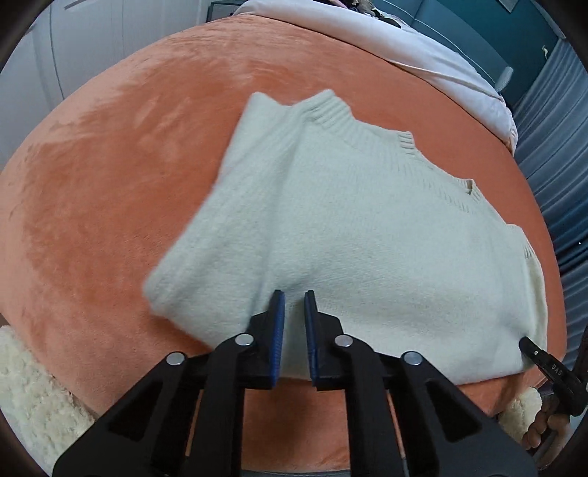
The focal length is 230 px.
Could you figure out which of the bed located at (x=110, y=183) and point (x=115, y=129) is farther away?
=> point (x=115, y=129)
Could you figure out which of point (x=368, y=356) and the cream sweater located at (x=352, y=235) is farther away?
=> cream sweater located at (x=352, y=235)
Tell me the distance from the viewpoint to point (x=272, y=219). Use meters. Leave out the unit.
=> 0.133
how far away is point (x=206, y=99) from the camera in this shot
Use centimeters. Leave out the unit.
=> 20.3
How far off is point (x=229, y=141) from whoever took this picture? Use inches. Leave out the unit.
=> 7.2
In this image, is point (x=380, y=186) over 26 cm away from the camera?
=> Nope.
